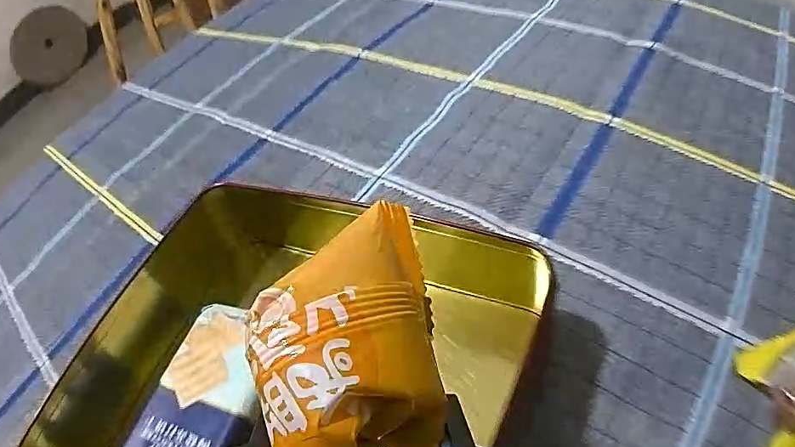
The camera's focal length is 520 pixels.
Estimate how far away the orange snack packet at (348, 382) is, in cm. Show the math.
Physical span ~ 3.5 cm
Opposite edges: (261, 403), (435, 362)
Span in pixels = sqrt((435 - 261)**2 + (403 - 362)**2) = 179 px
Distance from the camera = focal length * physical span / span in pixels = 520 * 3.5 / 179 = 10.2 cm
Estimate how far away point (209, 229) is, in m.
0.266
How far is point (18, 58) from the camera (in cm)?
229.1
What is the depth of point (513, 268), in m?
0.204
